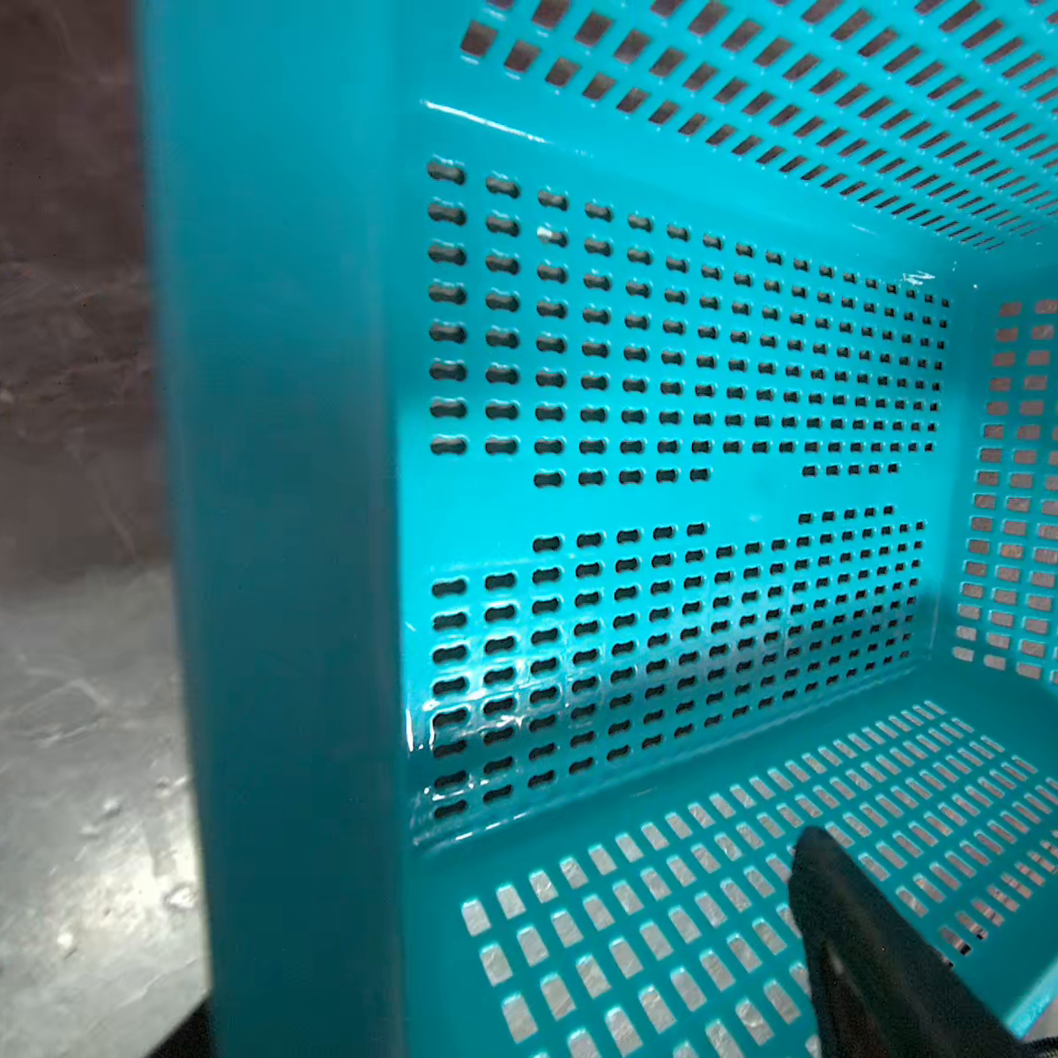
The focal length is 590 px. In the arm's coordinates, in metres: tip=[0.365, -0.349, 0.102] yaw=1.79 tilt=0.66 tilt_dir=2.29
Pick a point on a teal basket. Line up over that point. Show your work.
Teal basket: at (673, 321)
Going straight down, the gripper lands at: (424, 685)
Error right in the image ≈ 0.083 m
Error up in the image ≈ 0.093 m
Image right, in the arm's axes = (cos(yaw), sin(yaw)) = (cos(1.79), sin(1.79)) = (-0.217, 0.976)
Image up, in the arm's axes = (-sin(yaw), cos(yaw)) = (-0.976, -0.217)
Move = error right · image right + error up · image up = 0.083 · (-0.217, 0.976) + 0.093 · (-0.976, -0.217) = (-0.109, 0.061) m
New position = tip + move = (0.365, -0.349) + (-0.109, 0.061) = (0.256, -0.288) m
Length of the move = √((-0.109)² + 0.061²) = 0.125 m
Lined up to begin with (within 0.02 m)? 0.125 ≥ 0.02, so no
